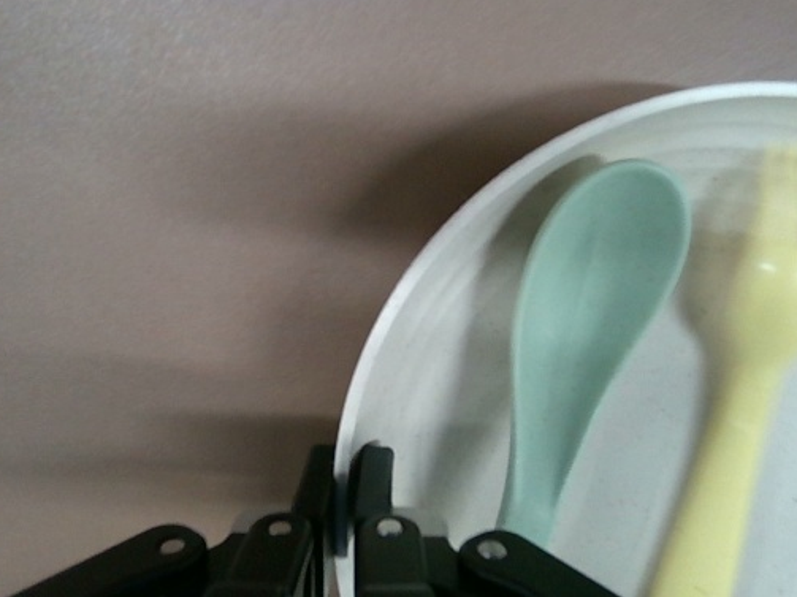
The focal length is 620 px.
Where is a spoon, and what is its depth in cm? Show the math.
Position in the image: (607, 255)
Opposite edges: (510, 453), (653, 163)
Apparent size = sqrt((653 - 510)**2 + (453 - 163)**2) = 323 px
Physical size ~ 8.2 cm
Distance = focal length * physical size / apparent size = 620 * 8.2 / 323 = 15.7 cm
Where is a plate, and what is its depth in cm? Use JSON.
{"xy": [427, 398], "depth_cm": 16.3}
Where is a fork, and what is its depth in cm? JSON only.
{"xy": [793, 279], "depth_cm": 15.6}
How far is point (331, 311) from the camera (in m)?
0.161
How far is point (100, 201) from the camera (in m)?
0.150
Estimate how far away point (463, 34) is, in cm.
14.6
